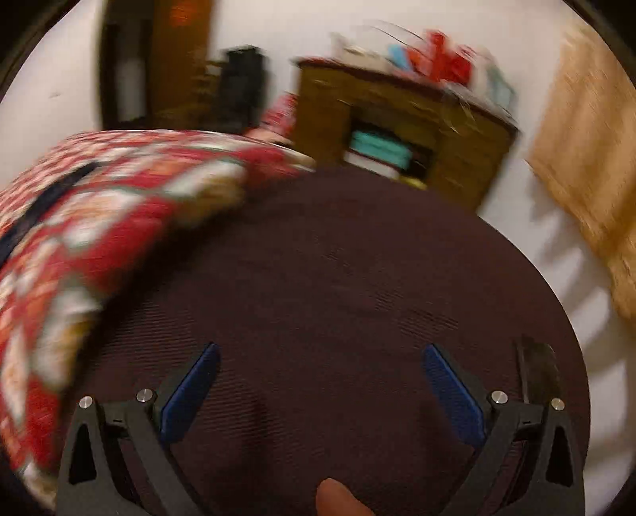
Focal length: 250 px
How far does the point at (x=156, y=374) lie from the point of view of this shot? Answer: 4.7 inches.
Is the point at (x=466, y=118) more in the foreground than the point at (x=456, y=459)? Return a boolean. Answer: False
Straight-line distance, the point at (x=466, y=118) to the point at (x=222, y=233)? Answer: 46.4 inches.
